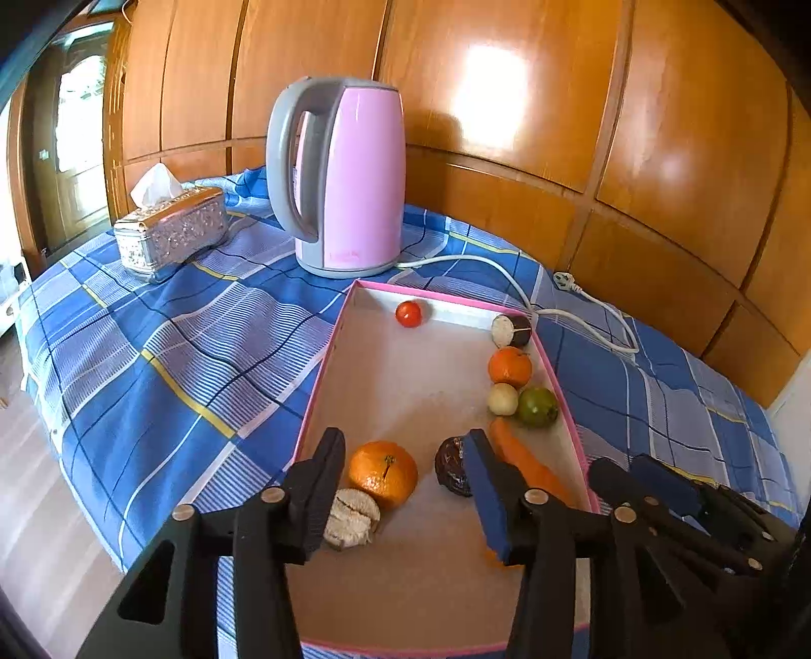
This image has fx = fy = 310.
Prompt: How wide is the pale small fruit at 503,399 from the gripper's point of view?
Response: about 2.5 cm

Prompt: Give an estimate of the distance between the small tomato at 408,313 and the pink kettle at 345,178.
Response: about 16.0 cm

